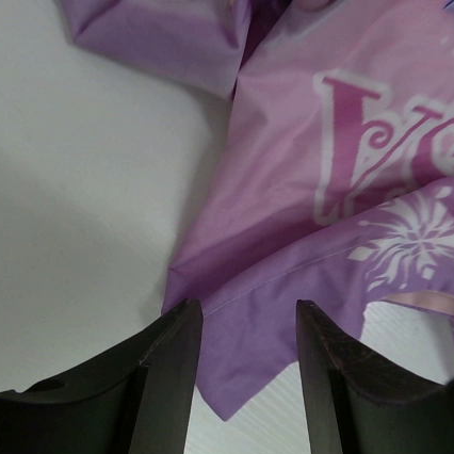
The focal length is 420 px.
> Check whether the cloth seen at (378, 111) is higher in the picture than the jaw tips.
yes
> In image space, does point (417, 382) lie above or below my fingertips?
below
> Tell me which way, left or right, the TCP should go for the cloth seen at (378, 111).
right
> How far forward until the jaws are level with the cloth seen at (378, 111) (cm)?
9.2 centimeters
